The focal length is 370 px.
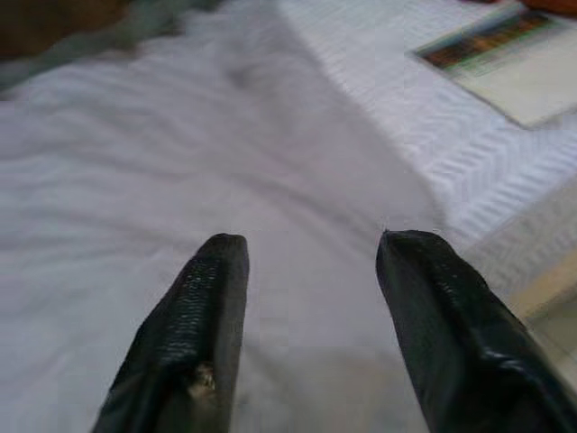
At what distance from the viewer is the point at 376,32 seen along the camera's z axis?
704 millimetres

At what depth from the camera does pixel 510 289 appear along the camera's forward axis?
485 millimetres

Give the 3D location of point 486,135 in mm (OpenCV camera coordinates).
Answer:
(239, -98, 445)

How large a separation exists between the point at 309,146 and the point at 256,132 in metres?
0.110

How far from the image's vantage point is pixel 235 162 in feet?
1.560

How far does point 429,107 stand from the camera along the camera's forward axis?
1.661 feet

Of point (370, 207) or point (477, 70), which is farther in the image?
point (477, 70)

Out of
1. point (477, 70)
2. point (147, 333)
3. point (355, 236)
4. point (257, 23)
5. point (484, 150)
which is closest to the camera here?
point (147, 333)

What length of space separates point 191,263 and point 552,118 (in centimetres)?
51.0

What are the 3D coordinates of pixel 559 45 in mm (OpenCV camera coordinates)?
(382, -242, 516)

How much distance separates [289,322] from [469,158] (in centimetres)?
28.9

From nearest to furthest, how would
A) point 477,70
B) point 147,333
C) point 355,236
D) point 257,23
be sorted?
point 147,333, point 355,236, point 477,70, point 257,23

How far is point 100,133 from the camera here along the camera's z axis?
68.2cm

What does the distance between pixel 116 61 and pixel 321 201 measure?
0.797 m

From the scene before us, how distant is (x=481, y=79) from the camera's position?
513 mm

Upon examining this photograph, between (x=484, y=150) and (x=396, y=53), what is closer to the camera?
(x=484, y=150)

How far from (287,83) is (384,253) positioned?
47.6 cm

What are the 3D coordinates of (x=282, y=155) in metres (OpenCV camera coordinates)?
(-0.011, -0.076, 0.464)

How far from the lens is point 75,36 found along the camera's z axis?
91.2 cm

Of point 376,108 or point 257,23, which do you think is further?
point 257,23

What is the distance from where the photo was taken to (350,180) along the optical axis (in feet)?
1.297

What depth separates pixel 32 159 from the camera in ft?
2.228

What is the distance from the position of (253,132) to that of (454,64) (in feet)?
1.070
